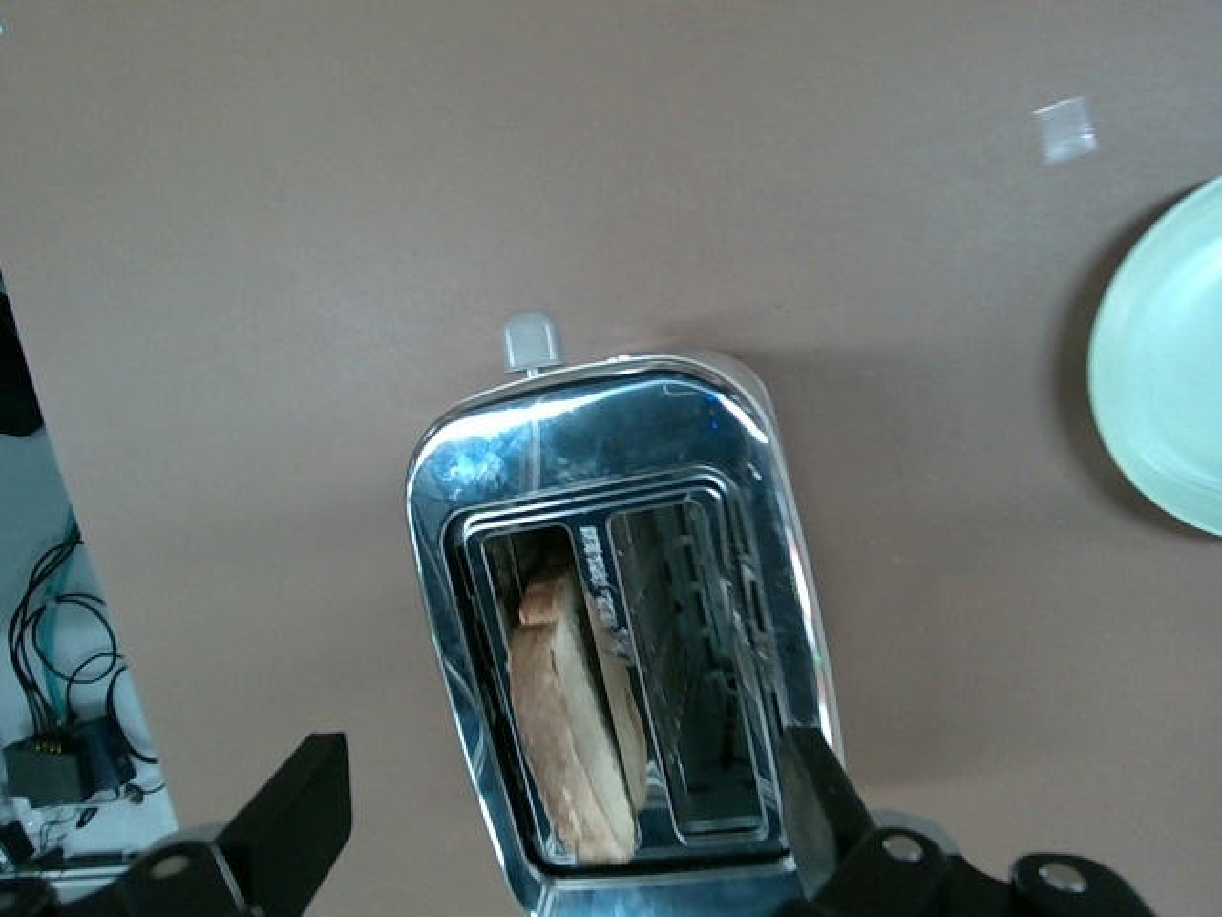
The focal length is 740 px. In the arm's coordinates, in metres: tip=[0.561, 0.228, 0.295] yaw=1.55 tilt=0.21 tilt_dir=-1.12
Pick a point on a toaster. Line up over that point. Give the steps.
Toaster: at (631, 472)
Spot straight below the gripper: (655, 563)
Offset right in the picture: about -0.007 m
Offset up in the picture: about 0.039 m
Picture right, in the arm's axes = (cos(yaw), sin(yaw)) = (cos(1.55), sin(1.55)) = (0.021, 1.000)
Picture up, in the arm's axes = (-sin(yaw), cos(yaw)) = (-1.000, 0.021)
Move = offset right * picture right + offset up * picture up = -0.007 * (0.021, 1.000) + 0.039 * (-1.000, 0.021) = (-0.039, -0.006) m
Goal = tip + move = (0.561, 0.228) + (-0.039, -0.006) = (0.522, 0.222) m
Length of the move = sqrt((-0.039)^2 + (-0.006)^2) = 0.039 m
Lined up before the move (within 0.02 m)? 0.039 >= 0.02, so no
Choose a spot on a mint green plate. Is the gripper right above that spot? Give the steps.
Mint green plate: at (1156, 339)
Spot straight below the gripper: (655, 563)
Offset right in the picture: about 0.246 m
Offset up in the picture: about 0.082 m
Picture right, in the arm's axes = (cos(yaw), sin(yaw)) = (cos(1.55), sin(1.55)) = (0.021, 1.000)
Picture up, in the arm's axes = (-sin(yaw), cos(yaw)) = (-1.000, 0.021)
Move = offset right * picture right + offset up * picture up = 0.246 * (0.021, 1.000) + 0.082 * (-1.000, 0.021) = (-0.077, 0.248) m
Goal = tip + move = (0.561, 0.228) + (-0.077, 0.248) = (0.484, 0.476) m
Length of the move = sqrt((-0.077)^2 + 0.248^2) = 0.260 m
Lined up (within 0.02 m)? 0.260 >= 0.02, so no
